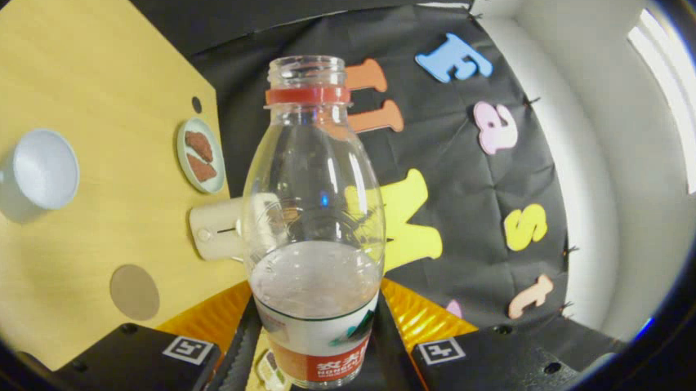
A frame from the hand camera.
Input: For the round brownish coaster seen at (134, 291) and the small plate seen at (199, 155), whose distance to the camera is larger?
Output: The small plate.
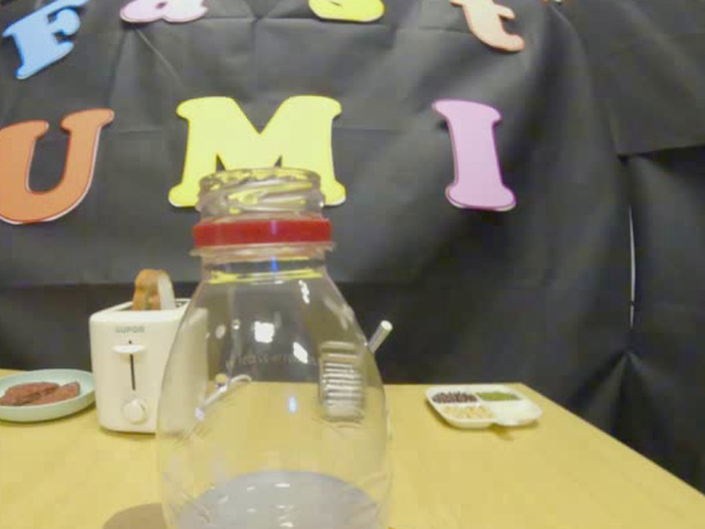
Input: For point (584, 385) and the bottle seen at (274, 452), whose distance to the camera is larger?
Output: Point (584, 385).
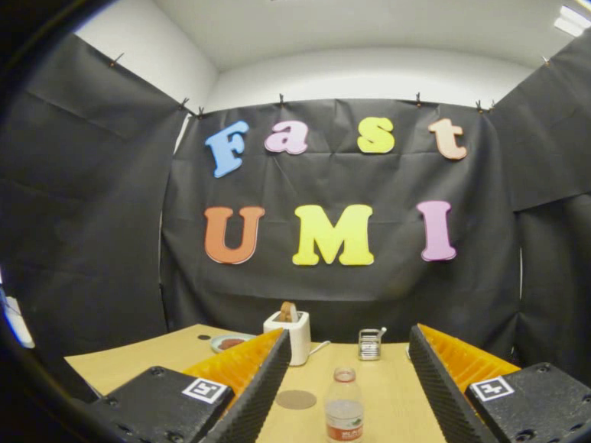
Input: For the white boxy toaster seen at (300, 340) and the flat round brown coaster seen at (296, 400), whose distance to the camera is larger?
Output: The white boxy toaster.
